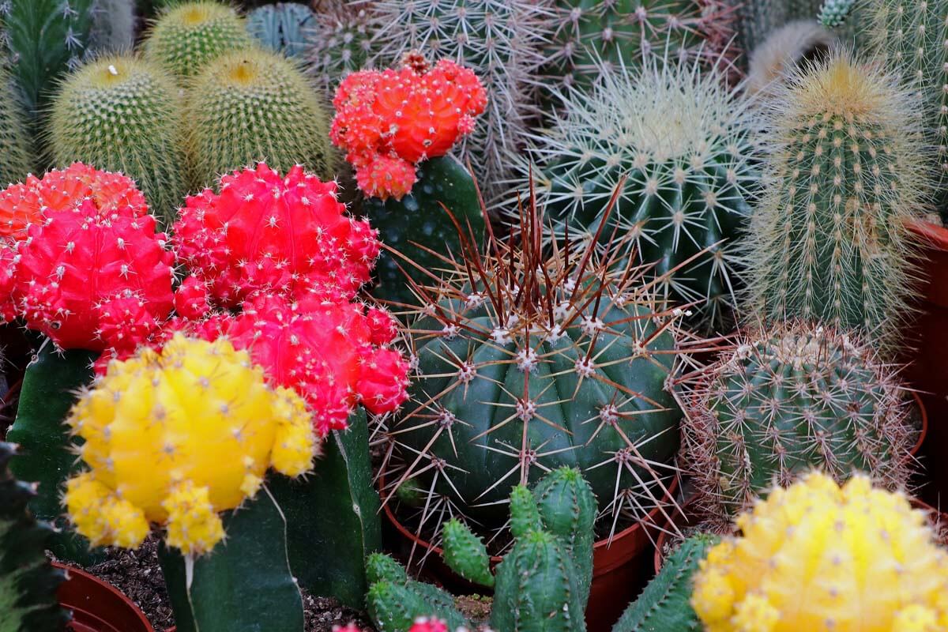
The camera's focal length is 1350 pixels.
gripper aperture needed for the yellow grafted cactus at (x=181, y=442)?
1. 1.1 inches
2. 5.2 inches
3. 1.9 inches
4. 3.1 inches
3
